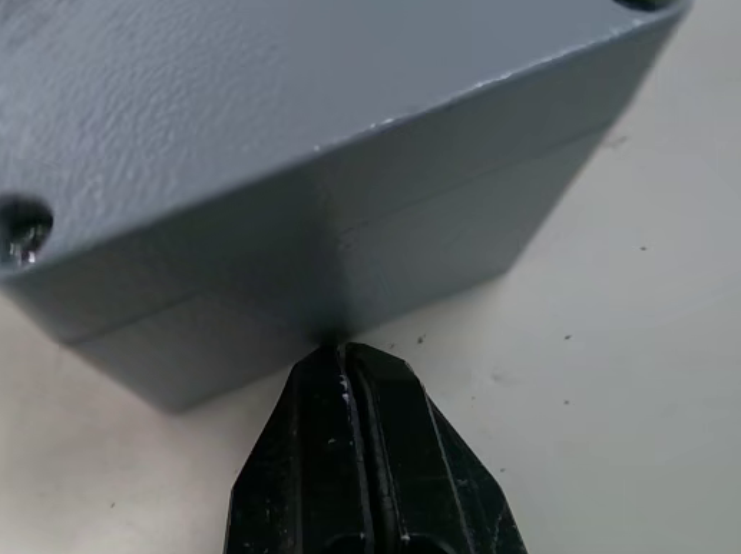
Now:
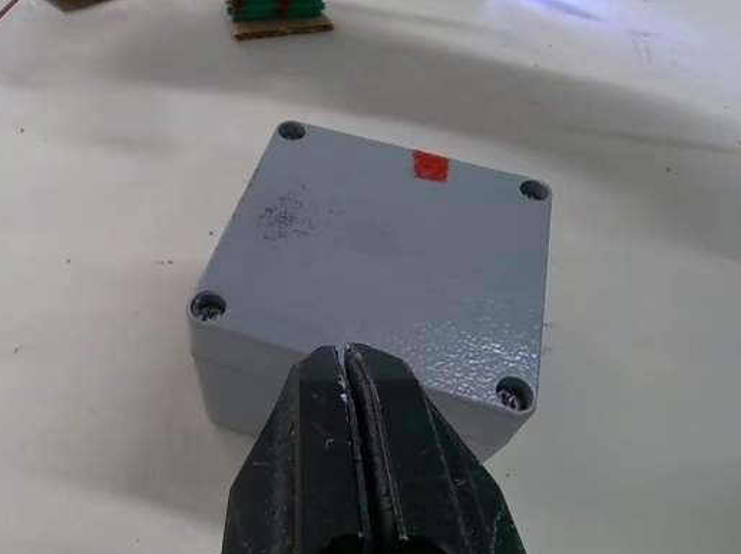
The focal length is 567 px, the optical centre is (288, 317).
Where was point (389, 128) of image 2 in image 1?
out of view
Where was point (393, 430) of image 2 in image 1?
on the gripper
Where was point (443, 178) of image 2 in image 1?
out of view
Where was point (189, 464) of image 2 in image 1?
[68, 370]
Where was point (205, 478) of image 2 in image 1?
[91, 388]
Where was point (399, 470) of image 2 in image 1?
on the gripper
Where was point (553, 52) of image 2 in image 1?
out of view
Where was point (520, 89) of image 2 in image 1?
out of view
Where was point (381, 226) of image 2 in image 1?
out of view
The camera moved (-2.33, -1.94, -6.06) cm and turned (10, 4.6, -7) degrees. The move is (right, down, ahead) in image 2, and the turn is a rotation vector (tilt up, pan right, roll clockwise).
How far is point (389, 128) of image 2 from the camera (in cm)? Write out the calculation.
Match in image 1: out of view, so can't triangulate
Estimated depth ≈ 24.2 cm
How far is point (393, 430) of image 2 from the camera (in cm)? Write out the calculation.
Match in image 1: it moves with the camera, so can't triangulate
Estimated depth ≈ 6.8 cm
